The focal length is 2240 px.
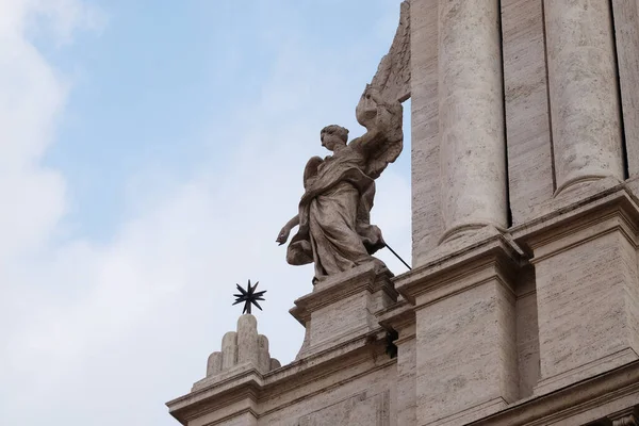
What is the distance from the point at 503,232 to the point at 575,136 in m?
0.99

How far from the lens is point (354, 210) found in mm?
20375

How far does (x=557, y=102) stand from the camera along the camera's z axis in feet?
61.4

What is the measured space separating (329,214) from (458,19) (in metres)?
2.10

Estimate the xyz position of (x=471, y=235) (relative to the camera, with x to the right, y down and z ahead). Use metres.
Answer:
(1.23, 0.19, 18.16)

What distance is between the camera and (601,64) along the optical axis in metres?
18.8

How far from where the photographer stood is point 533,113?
62.8 ft

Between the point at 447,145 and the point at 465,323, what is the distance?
215 centimetres

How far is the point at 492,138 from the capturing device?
752 inches

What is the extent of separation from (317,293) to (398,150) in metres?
1.84

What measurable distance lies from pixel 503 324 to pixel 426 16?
452 cm

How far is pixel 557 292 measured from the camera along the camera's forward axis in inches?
677

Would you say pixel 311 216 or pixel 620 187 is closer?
pixel 620 187

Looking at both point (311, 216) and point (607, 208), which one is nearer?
point (607, 208)

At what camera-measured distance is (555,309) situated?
17.1 metres

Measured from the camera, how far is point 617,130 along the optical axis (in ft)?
60.6

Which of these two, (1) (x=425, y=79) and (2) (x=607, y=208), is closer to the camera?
(2) (x=607, y=208)

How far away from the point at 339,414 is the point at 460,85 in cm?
314

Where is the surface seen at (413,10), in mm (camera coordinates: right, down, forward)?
(897, -1932, 21344)

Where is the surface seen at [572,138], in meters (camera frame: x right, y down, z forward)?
(2.06, -0.60, 18.28)

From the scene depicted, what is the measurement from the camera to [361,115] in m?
21.0
